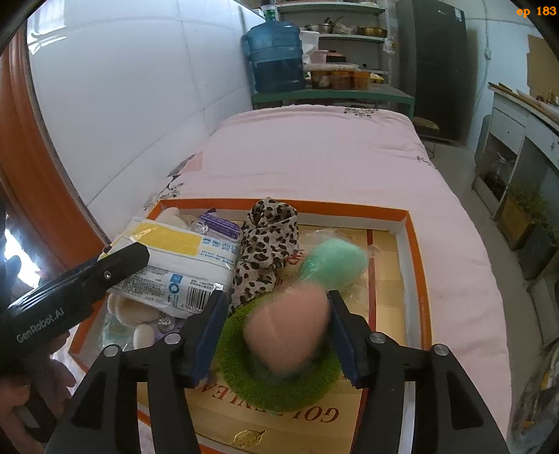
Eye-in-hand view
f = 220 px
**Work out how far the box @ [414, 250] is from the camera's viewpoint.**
Roughly 0.169 m from the viewpoint.

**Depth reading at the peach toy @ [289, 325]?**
0.097 m, roughly.

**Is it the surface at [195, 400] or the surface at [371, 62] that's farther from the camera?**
That would be the surface at [371, 62].

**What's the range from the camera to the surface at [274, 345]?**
Depth: 0.094 m.

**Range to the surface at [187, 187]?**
Estimated at 0.346 m.

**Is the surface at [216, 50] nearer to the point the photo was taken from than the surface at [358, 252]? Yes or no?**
No

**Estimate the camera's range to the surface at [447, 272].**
About 0.175 m from the camera.

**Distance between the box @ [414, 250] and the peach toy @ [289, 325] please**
Roughly 0.138 m.

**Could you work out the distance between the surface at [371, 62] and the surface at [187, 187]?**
Approximately 2.292 m.

